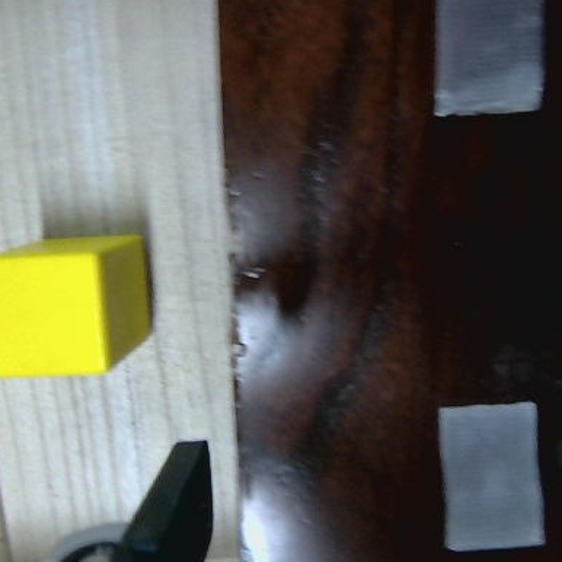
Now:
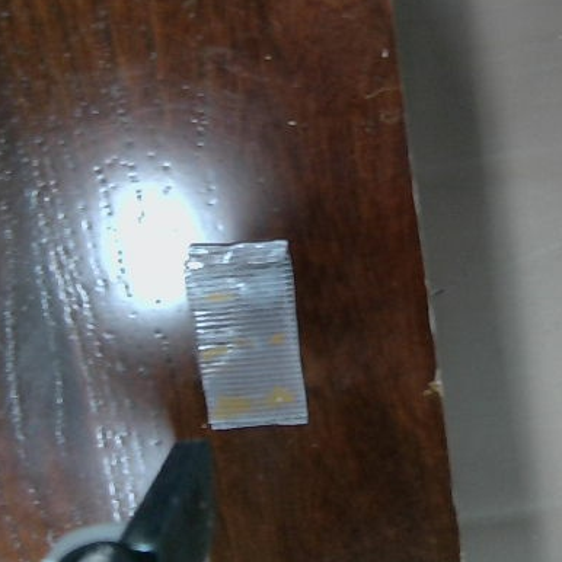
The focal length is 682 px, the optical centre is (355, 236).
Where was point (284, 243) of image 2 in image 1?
out of view
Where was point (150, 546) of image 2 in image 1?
on the gripper
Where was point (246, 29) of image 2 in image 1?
out of view
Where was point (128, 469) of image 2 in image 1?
out of view
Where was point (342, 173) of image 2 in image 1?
out of view
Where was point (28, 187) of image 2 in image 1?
out of view
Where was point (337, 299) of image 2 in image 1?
out of view
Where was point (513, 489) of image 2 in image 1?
out of view
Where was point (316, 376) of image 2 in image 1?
out of view
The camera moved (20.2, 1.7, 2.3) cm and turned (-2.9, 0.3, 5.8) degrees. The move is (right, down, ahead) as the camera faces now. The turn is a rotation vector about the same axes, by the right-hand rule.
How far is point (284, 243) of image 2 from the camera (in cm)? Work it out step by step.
Match in image 1: out of view, so can't triangulate
Depth: about 20.7 cm
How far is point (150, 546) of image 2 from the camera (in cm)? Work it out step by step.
Match in image 1: it moves with the camera, so can't triangulate
Depth: about 10.5 cm
